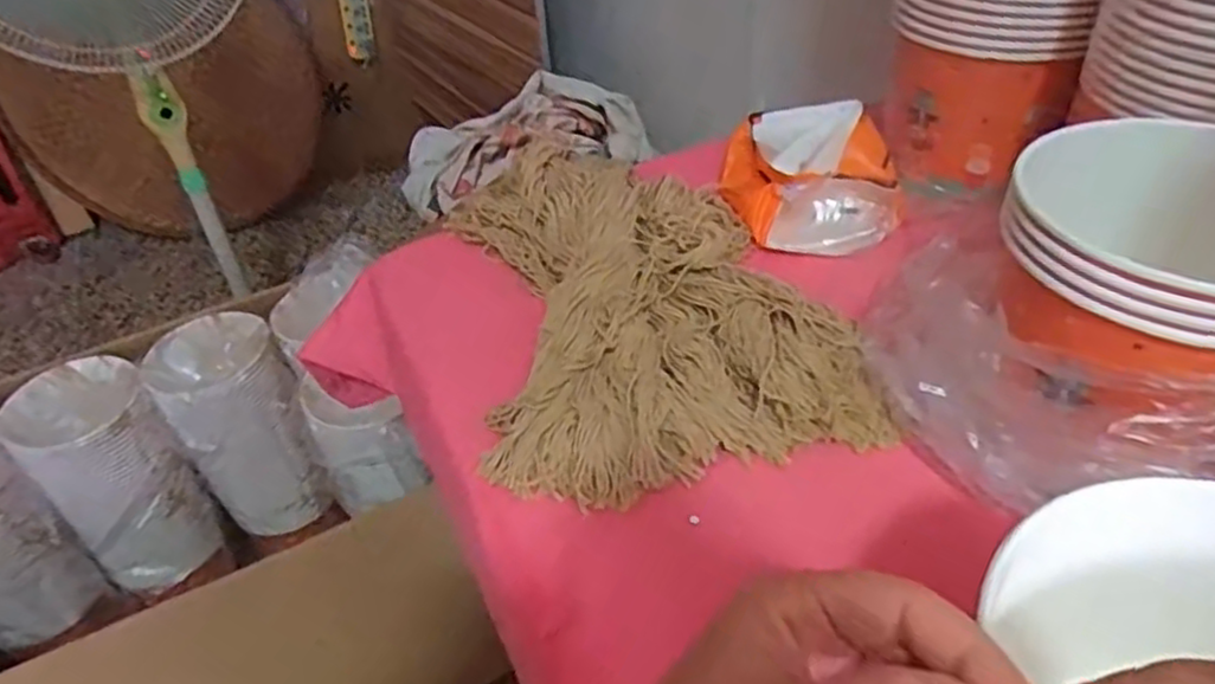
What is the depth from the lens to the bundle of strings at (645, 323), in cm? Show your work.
Edge pixels: (487, 423), (893, 423)
Real size parallel to the image plane ≈ 28.6 cm
Size in the image = 893 − 487 = 406 px
Focal length ≈ 790 px
Distance = focal length × real size ÷ size in the image = 790 × 28.6 ÷ 406 = 55.7 cm
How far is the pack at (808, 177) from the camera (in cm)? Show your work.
Edge pixels: (718, 181), (897, 180)
Real size parallel to the image plane ≈ 14.4 cm
Size in the image = √((897 − 718)² + (181 − 180)²) = 179 px
Distance = focal length × real size ÷ size in the image = 790 × 14.4 ÷ 179 = 63.6 cm
